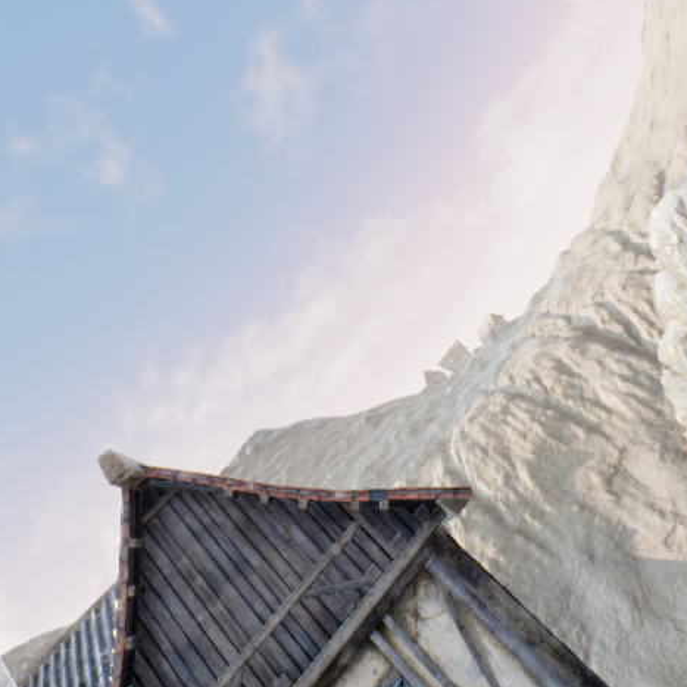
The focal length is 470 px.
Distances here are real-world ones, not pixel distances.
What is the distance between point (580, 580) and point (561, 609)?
185cm

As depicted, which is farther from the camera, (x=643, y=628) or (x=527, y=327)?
(x=527, y=327)

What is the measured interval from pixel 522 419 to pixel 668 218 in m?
18.8

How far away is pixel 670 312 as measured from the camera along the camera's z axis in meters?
30.7

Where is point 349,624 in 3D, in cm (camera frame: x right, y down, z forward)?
(5, 284, 512)

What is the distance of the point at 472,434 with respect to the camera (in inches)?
1803

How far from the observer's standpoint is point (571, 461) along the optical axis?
33487mm

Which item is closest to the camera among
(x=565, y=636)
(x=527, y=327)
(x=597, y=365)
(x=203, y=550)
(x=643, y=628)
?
(x=203, y=550)

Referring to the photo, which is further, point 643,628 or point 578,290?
point 578,290

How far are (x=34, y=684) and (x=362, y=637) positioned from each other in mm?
5636

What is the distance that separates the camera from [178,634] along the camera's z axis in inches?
204

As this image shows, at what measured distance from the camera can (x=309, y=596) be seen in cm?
526

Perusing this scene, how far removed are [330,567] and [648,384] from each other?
32.8 meters

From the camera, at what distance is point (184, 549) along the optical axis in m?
5.49

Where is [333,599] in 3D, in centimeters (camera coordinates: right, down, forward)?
(-12, 267, 525)

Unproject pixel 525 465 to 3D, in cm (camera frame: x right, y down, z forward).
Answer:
(1331, 872, 3619)

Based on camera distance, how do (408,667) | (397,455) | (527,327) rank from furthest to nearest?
(397,455), (527,327), (408,667)

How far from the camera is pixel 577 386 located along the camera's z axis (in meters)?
37.4

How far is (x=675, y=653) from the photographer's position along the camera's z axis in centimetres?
2087

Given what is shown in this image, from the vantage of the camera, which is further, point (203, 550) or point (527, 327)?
point (527, 327)

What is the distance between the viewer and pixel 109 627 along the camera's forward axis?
24.1 feet

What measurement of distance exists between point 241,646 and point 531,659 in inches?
115

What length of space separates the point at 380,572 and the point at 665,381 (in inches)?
1253
